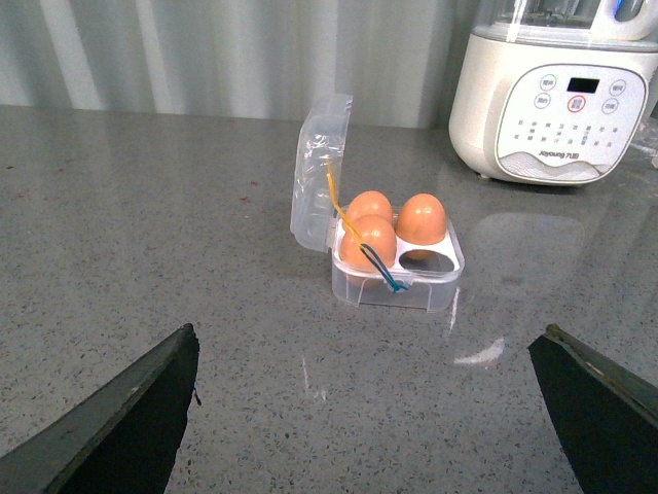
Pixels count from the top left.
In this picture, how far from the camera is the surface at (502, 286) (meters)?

About 0.346 m.

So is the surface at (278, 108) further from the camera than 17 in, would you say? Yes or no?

Yes

